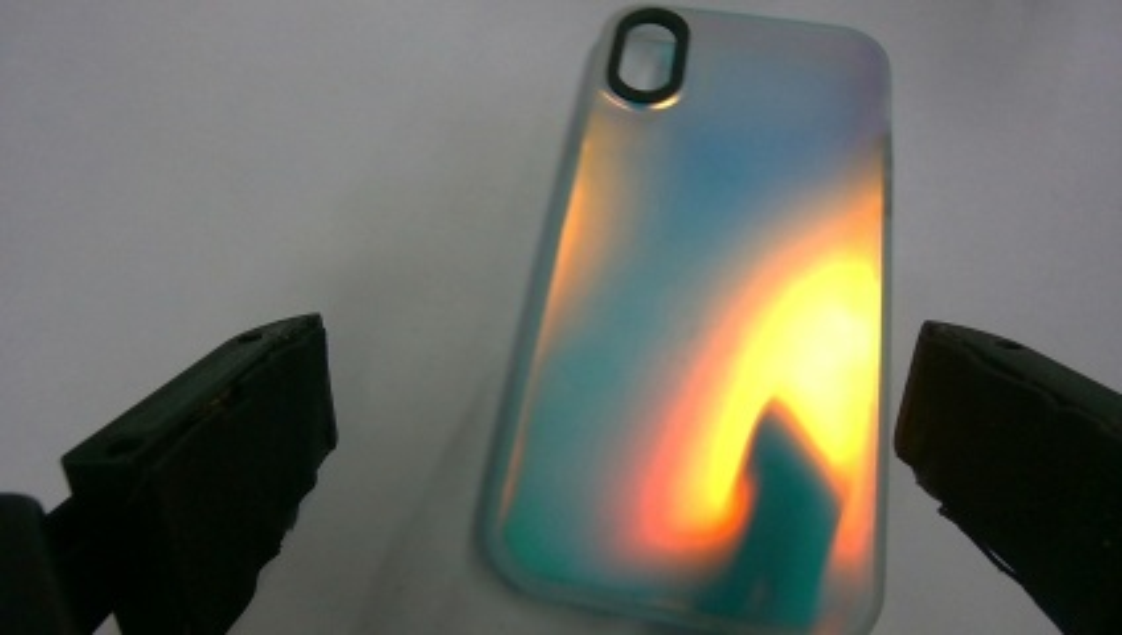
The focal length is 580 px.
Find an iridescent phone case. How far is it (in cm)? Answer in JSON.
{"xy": [684, 509], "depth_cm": 11.9}
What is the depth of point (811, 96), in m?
0.16
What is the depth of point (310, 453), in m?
0.08
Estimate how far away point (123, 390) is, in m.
0.13
